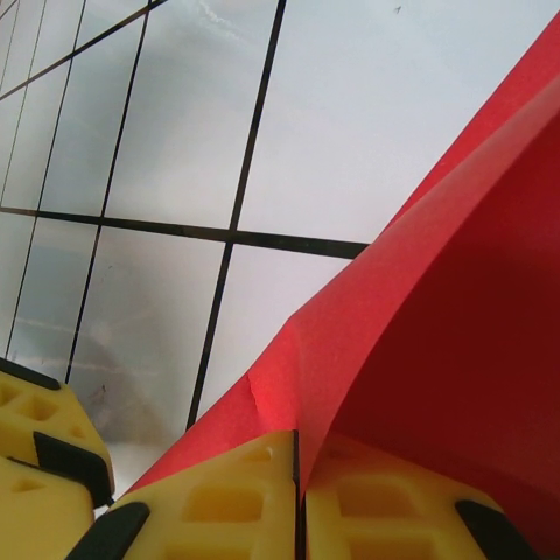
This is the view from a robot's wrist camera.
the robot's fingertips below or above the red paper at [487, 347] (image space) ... below
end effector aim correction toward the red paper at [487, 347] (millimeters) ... right by 29 and up by 30
